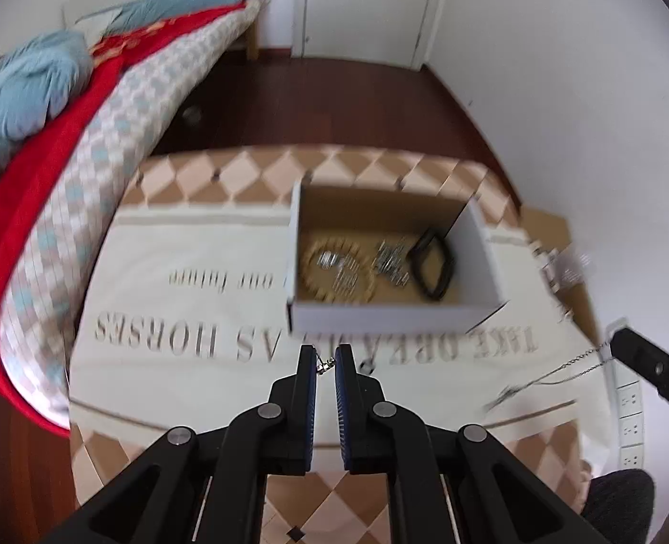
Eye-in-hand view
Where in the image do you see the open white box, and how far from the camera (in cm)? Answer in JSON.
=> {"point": [388, 316], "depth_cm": 22.2}
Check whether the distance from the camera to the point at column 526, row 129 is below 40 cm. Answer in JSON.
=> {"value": false}
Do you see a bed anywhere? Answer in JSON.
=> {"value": true}
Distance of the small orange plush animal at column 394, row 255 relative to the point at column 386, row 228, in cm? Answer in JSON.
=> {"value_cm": null}
